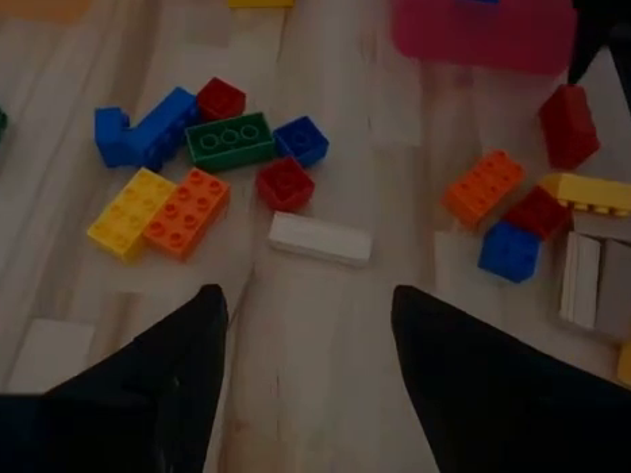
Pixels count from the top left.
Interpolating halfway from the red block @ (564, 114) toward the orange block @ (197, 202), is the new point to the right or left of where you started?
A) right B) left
B)
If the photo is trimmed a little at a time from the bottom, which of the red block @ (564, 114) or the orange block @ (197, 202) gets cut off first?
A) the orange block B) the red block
A)
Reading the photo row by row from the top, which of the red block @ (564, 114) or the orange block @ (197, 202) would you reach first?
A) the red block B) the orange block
A)
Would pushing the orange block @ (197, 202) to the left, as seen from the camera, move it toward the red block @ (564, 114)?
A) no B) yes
A)
